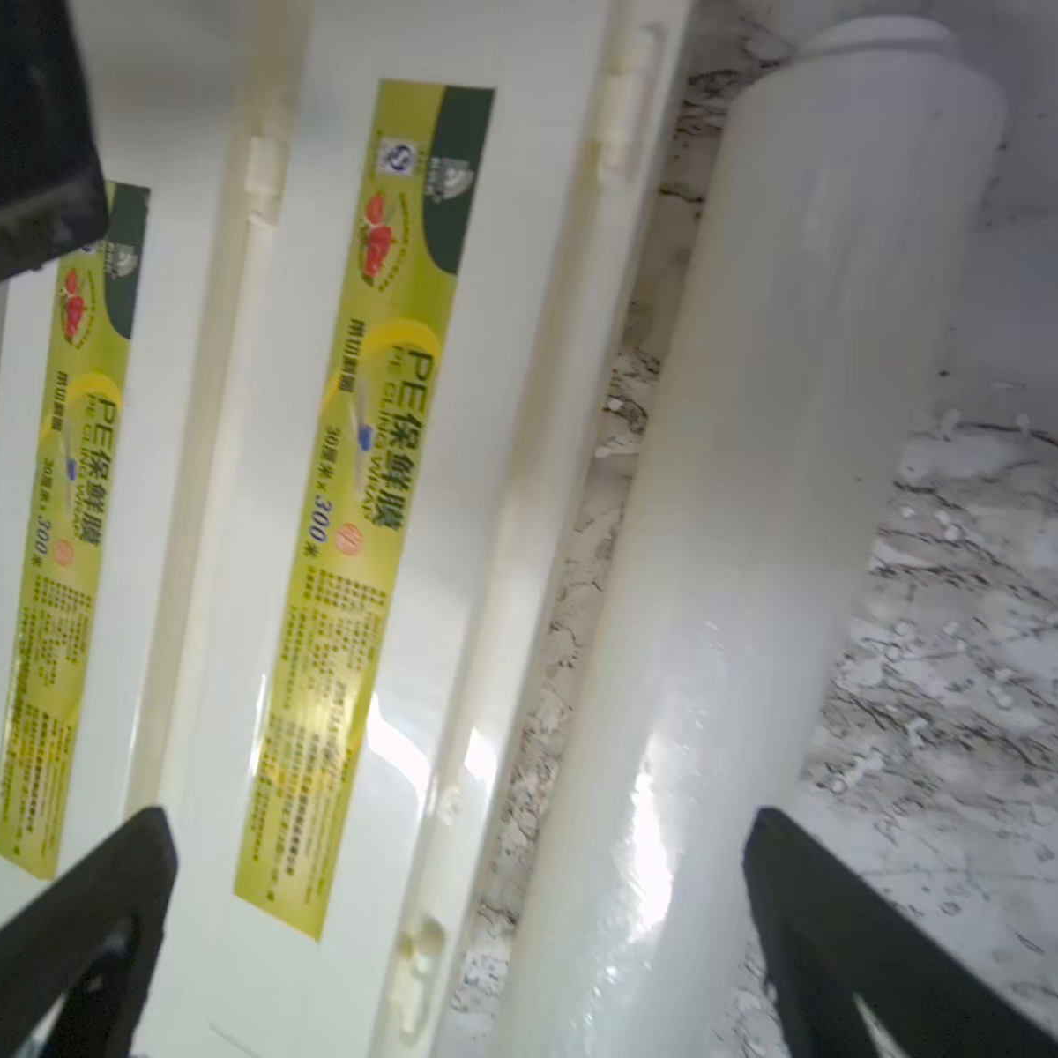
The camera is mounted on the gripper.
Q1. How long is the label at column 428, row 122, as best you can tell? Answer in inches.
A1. 8.2 inches or so.

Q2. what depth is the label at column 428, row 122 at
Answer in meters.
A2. It's about 0.141 meters away.

